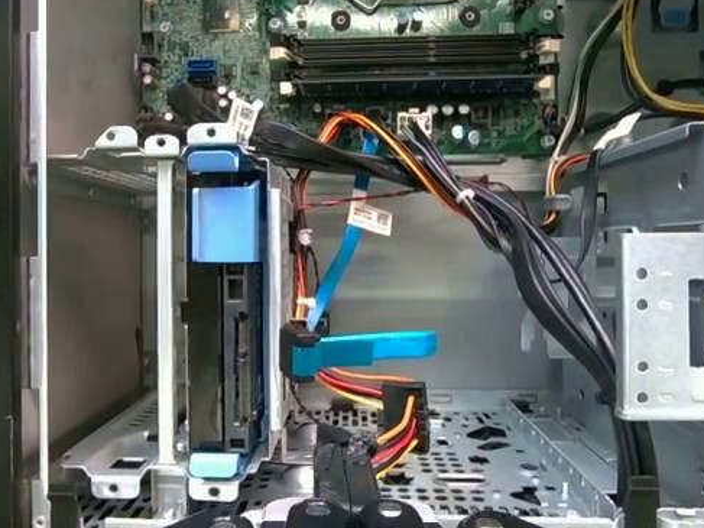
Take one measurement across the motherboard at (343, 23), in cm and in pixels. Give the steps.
True size ≈ 24.2 cm
Edge pixels: (143, 23), (557, 23)
Size in the image = 557 - 143 = 414 px
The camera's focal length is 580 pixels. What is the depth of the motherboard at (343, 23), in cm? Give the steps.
Distance = focal length · true size / size in the image = 580 · 24.2 / 414 = 33.9 cm
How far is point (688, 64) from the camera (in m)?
0.33
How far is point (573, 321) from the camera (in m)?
0.22
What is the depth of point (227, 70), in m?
0.34
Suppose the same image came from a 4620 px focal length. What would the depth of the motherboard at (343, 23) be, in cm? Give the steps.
Distance = focal length · true size / size in the image = 4620 · 24.2 / 414 = 270.1 cm
